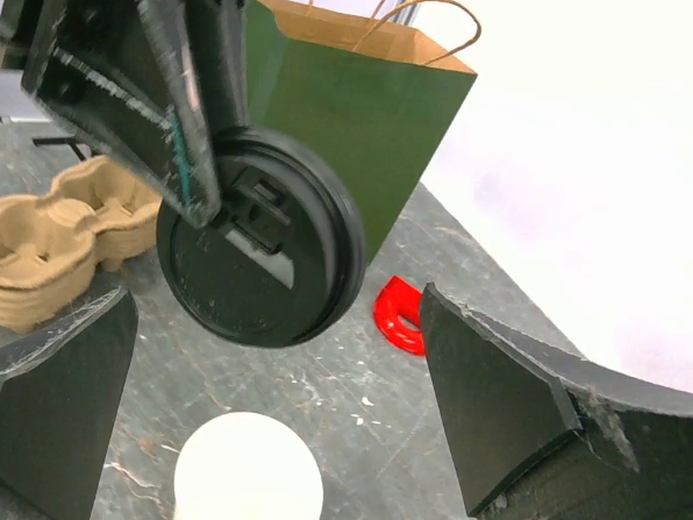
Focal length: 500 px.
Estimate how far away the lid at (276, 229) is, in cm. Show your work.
True size ≈ 8.4 cm
Endpoints: (201, 325), (327, 166)
Size in pixels = √((327 − 201)² + (325 − 166)²) = 203 px
Distance from the camera = focal length × true size / size in pixels = 500 × 8.4 / 203 = 20.7 cm
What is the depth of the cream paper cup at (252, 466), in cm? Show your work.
True size ≈ 8.7 cm
Endpoints: (176, 466), (318, 466)
Size in pixels = 318 − 176 = 142 px
Distance from the camera = focal length × true size / size in pixels = 500 × 8.7 / 142 = 30.6 cm
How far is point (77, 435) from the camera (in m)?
0.108
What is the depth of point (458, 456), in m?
0.120
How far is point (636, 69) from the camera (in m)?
0.610
